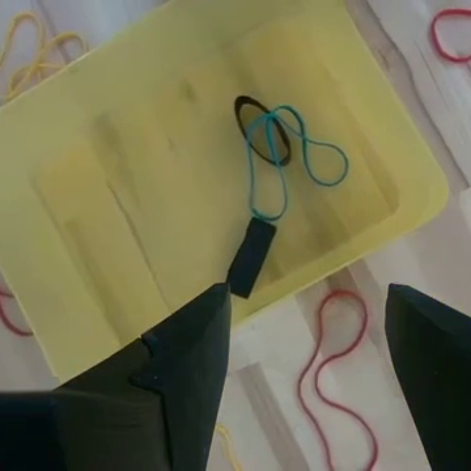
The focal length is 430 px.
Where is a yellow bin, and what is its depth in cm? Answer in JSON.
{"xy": [98, 170], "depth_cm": 31.7}
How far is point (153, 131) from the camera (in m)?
0.314
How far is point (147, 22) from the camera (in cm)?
28.9
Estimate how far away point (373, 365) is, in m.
0.300
